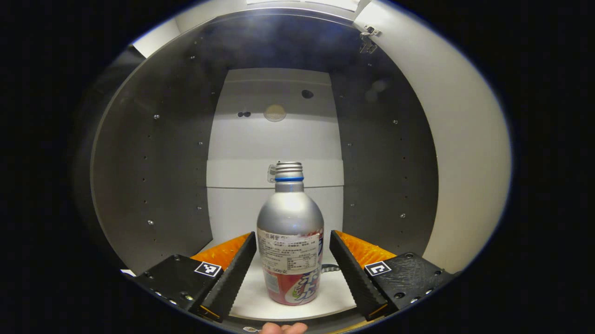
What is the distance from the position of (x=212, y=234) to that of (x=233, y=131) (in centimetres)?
29.5

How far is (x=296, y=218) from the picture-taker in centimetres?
10.3

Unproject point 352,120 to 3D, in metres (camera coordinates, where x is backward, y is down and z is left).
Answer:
(-0.304, -0.123, -0.129)

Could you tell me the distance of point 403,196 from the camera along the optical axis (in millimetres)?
163

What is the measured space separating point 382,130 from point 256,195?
11.53 inches

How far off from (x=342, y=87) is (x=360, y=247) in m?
0.399

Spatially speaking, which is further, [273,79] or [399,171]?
[273,79]

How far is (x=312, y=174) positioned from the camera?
0.350 m

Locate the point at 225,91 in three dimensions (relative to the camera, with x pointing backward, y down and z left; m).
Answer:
(-0.337, -0.250, 0.200)

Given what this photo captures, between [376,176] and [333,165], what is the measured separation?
0.142m

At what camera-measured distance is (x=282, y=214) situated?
0.343 feet

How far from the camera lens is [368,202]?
251mm

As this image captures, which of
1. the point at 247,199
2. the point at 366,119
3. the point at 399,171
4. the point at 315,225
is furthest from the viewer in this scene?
the point at 247,199

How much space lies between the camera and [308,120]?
0.367 m

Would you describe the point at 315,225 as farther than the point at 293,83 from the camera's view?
No

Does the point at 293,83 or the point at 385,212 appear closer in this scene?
the point at 385,212

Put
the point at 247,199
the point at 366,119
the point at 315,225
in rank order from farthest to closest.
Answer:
1. the point at 247,199
2. the point at 366,119
3. the point at 315,225

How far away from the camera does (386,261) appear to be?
66mm

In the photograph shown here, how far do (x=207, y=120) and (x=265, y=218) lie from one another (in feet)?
1.029

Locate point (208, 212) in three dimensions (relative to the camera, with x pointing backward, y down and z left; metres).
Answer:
(-0.294, 0.119, 0.207)

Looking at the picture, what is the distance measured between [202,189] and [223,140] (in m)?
0.141

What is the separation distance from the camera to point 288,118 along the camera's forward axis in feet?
1.177

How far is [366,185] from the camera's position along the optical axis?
0.856ft
